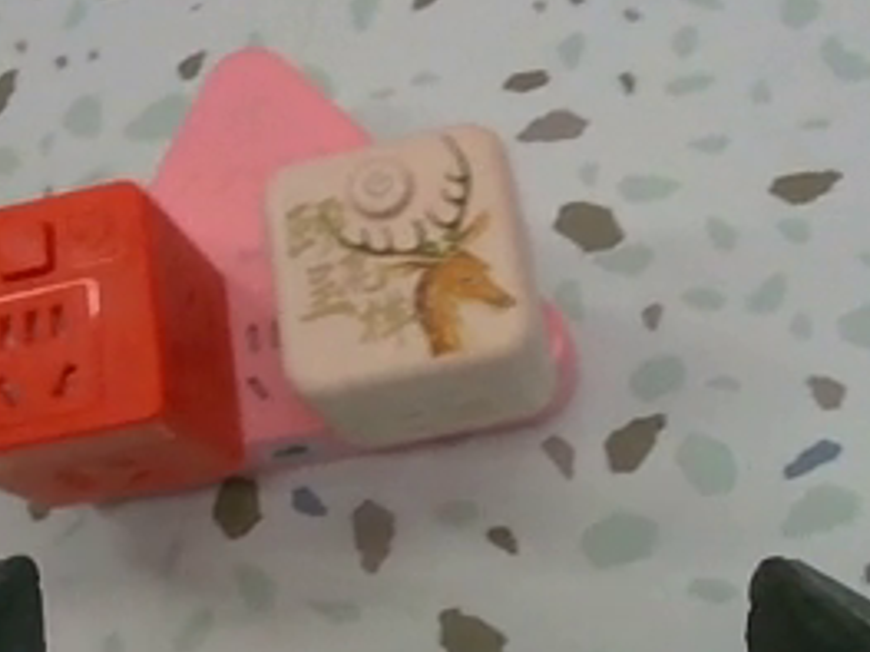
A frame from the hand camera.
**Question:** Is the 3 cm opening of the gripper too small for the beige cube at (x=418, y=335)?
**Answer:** Yes.

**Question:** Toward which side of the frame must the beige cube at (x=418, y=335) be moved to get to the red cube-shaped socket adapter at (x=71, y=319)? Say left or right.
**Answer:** Left.

